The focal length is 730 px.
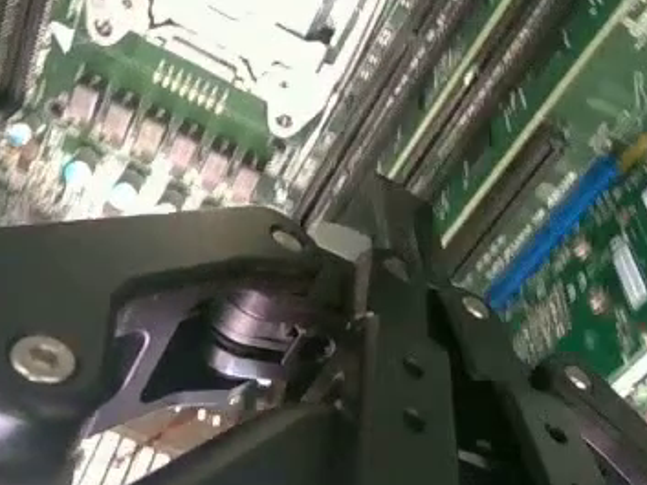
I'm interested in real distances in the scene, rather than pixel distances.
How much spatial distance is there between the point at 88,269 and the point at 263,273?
29 millimetres

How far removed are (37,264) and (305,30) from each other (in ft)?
0.403

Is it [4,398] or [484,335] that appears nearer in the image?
[4,398]

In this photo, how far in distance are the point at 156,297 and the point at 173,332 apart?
0.038ft

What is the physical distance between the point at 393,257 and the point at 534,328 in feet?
0.276

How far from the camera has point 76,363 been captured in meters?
0.076

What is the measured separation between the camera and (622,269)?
174 millimetres

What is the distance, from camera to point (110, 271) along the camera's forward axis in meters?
0.092

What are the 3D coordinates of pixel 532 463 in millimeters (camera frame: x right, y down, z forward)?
(26, 27, 89)

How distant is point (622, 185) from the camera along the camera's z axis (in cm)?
19.3

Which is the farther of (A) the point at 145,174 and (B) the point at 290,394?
(A) the point at 145,174

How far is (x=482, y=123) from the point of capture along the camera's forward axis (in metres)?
0.203

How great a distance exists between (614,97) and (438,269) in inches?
3.60

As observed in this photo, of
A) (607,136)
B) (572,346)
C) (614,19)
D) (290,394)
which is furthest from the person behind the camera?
(607,136)

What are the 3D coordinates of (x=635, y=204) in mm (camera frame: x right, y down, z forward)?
(79, -10, 182)

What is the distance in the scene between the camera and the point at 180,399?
0.107 m

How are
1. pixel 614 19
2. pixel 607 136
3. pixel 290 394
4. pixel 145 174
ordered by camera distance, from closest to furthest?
pixel 290 394, pixel 614 19, pixel 607 136, pixel 145 174

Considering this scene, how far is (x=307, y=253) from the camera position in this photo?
0.123 m

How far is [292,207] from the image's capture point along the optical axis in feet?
0.749

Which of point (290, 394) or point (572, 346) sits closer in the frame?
point (290, 394)

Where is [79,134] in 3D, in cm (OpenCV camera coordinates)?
(-7.4, -3.3, 22.3)

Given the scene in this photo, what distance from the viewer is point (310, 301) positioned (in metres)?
0.119

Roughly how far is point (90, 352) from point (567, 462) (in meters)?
0.059
